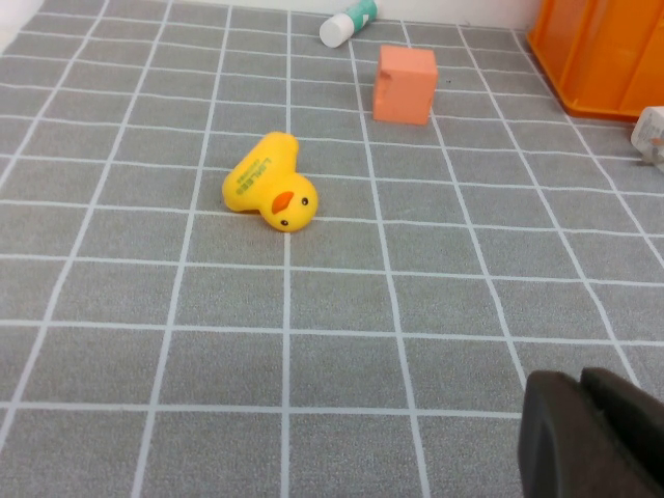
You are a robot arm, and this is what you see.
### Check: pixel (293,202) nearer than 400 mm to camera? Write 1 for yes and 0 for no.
1

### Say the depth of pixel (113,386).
254 mm

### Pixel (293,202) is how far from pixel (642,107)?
331 mm

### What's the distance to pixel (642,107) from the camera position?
503 mm

